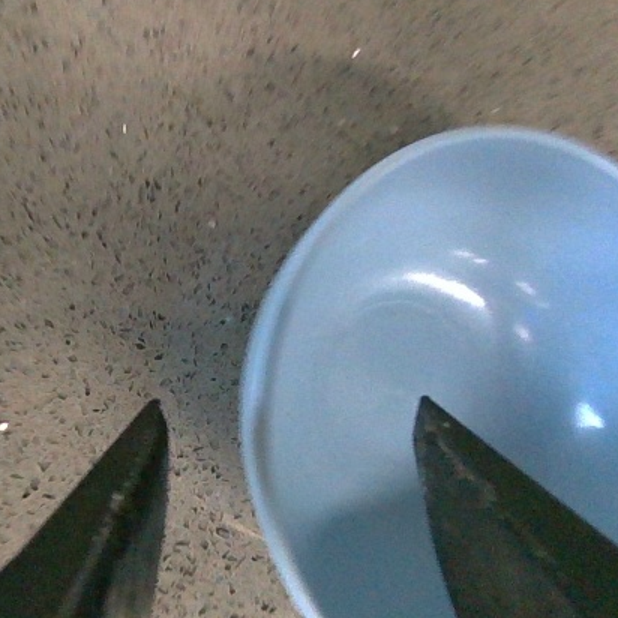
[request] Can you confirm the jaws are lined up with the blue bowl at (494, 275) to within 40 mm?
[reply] no
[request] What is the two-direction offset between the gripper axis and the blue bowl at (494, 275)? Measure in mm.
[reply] 78 right and 22 down
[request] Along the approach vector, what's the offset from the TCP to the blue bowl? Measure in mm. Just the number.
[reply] 92
